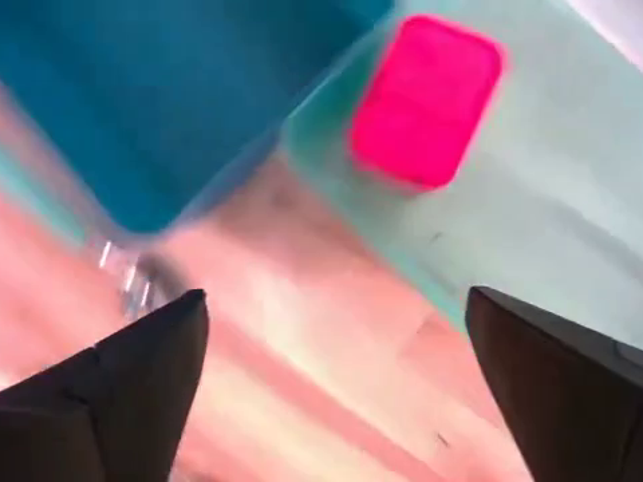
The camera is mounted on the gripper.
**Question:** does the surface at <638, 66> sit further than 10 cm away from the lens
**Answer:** Yes

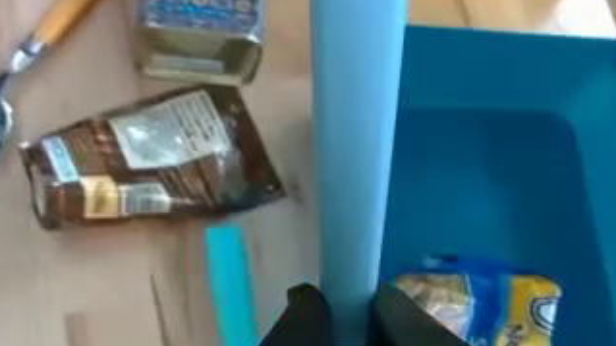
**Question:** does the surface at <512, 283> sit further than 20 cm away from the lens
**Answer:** Yes

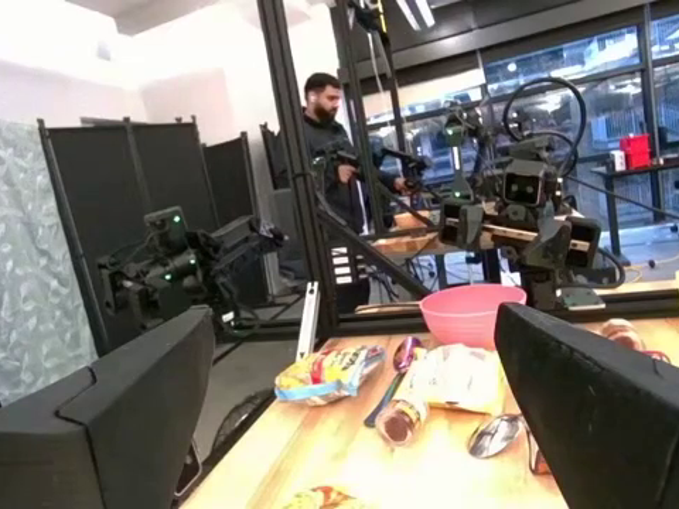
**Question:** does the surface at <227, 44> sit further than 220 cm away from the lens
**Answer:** Yes

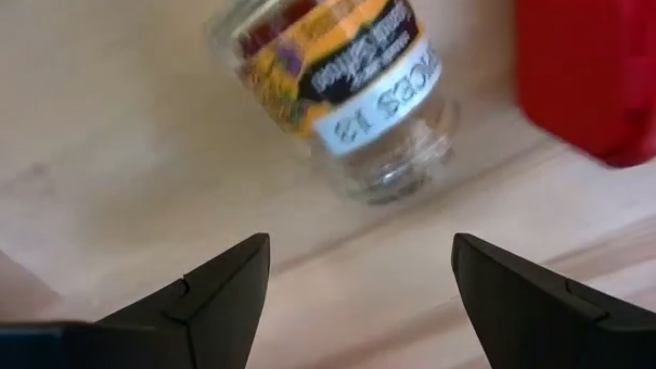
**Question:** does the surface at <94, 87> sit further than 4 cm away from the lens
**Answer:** Yes

